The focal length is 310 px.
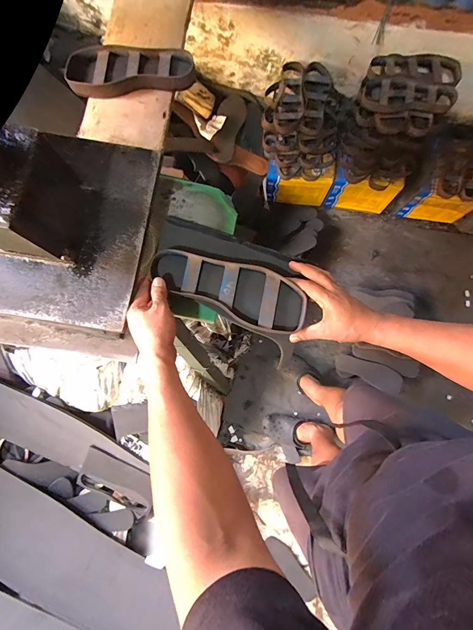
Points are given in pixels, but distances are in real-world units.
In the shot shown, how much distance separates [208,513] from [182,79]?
0.71 m

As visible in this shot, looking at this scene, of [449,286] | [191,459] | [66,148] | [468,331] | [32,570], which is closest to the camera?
[191,459]

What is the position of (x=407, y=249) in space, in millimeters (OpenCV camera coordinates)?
(734, -284, 1327)

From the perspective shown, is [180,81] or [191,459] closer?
[191,459]

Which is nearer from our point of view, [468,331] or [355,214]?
[468,331]

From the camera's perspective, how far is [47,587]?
1018mm

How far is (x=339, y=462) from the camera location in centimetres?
54.9

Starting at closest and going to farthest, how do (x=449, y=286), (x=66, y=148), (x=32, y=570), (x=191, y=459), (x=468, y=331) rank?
1. (x=191, y=459)
2. (x=468, y=331)
3. (x=66, y=148)
4. (x=32, y=570)
5. (x=449, y=286)

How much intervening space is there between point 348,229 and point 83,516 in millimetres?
1509

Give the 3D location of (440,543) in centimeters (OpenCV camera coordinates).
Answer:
(13.9, 15.6, 21.0)

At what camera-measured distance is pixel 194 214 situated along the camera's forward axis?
1.805 ft

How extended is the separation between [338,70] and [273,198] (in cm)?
45.4

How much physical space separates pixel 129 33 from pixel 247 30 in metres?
0.44

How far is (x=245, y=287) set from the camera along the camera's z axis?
51.2cm

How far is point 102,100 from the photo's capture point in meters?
0.63

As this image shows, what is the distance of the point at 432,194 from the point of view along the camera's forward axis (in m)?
1.12

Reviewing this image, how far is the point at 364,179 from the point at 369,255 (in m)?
0.34

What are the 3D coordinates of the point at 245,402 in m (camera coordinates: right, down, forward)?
(0.035, 0.355, 1.248)

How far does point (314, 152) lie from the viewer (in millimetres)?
1083

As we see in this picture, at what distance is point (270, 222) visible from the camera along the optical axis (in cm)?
126.7

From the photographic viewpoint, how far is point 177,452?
12.20 inches

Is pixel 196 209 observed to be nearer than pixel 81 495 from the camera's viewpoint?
Yes

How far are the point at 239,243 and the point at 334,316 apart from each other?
0.20 meters
